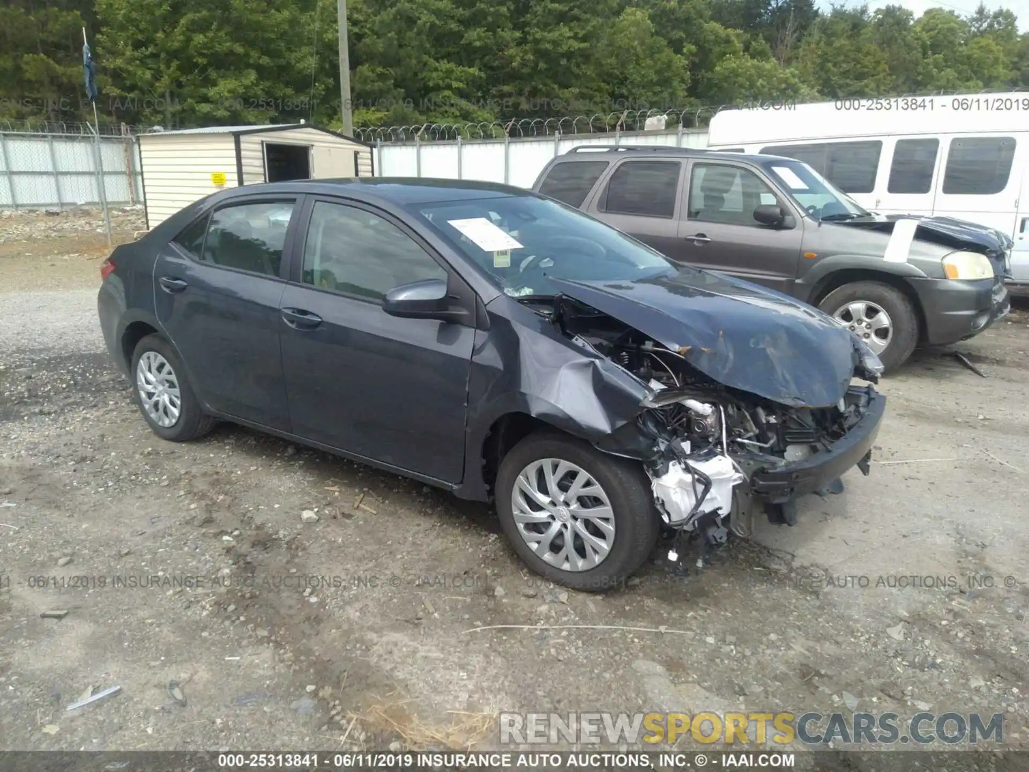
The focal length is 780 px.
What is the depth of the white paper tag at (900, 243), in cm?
624.2
